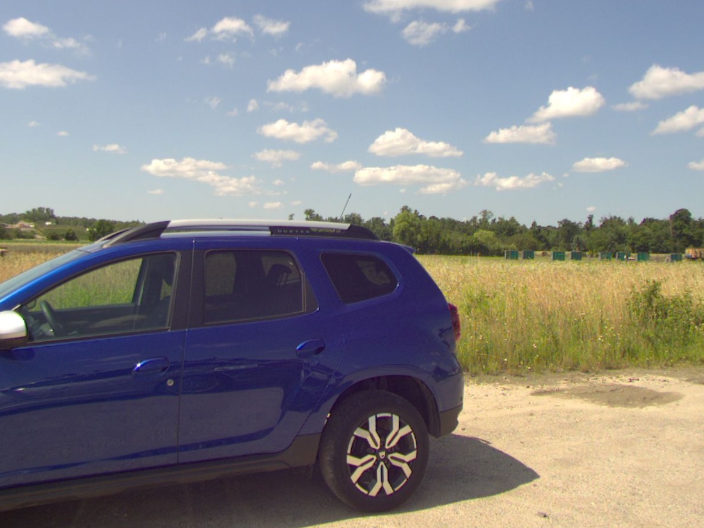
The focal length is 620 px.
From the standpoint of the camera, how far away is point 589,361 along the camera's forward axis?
8.81m

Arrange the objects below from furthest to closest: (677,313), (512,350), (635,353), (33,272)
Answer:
(677,313)
(635,353)
(512,350)
(33,272)

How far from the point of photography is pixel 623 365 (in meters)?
9.07

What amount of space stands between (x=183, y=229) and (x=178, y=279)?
586mm

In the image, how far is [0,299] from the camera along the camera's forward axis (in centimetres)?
291

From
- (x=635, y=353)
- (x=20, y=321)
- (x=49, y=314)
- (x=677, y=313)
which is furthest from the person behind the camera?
(x=677, y=313)

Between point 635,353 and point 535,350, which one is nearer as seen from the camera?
point 535,350

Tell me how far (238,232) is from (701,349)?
844 cm

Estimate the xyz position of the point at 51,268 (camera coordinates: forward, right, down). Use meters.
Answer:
(3.10, -1.57, 0.02)

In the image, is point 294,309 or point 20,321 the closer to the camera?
point 20,321

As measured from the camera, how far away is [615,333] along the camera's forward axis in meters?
9.78

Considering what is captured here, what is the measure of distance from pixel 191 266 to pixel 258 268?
1520mm

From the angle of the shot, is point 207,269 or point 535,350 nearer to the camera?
point 207,269

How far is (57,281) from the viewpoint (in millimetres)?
3028

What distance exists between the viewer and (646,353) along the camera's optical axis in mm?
9453

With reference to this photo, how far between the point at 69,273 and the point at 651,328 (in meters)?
9.01

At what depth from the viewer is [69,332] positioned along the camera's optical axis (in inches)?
167

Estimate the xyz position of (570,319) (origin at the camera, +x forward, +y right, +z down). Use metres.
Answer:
(10.21, 3.38, 0.83)

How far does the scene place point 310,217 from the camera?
3.94 metres

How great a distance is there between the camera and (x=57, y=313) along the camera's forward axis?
4305 mm

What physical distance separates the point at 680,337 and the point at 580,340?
7.05 ft

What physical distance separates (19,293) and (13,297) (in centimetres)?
7

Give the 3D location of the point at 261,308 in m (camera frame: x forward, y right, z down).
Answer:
(4.90, -0.73, 0.33)
